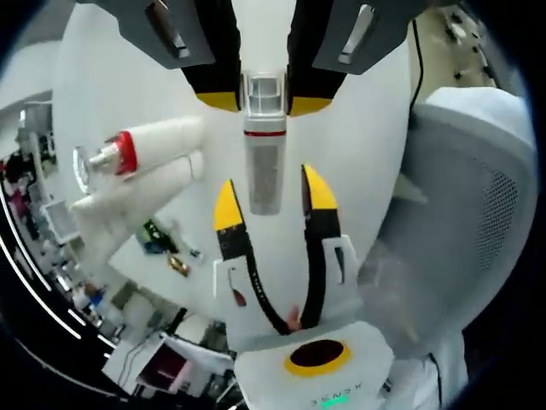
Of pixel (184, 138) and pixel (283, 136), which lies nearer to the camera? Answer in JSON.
{"value": "pixel (283, 136)"}
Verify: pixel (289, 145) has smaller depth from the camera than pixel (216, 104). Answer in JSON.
{"value": false}
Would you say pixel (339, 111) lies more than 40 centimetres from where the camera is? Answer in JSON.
{"value": false}
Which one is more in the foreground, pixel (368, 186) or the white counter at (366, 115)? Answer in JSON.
{"value": "white counter at (366, 115)"}
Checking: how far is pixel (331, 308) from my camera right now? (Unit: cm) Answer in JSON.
{"value_cm": 9.5}
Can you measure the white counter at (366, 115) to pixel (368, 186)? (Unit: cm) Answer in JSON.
{"value_cm": 8.9}
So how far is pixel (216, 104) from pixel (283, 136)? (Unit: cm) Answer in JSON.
{"value_cm": 4.7}
